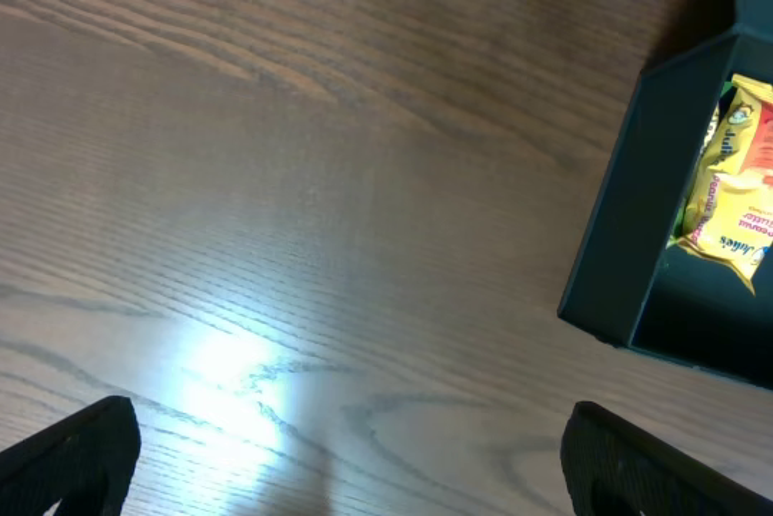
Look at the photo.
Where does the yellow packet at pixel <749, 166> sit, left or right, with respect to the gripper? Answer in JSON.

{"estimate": "right"}

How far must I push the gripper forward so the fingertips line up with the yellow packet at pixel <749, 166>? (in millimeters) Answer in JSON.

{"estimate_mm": 193}

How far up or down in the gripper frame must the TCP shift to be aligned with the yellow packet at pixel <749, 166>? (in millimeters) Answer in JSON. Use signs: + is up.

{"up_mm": 2}

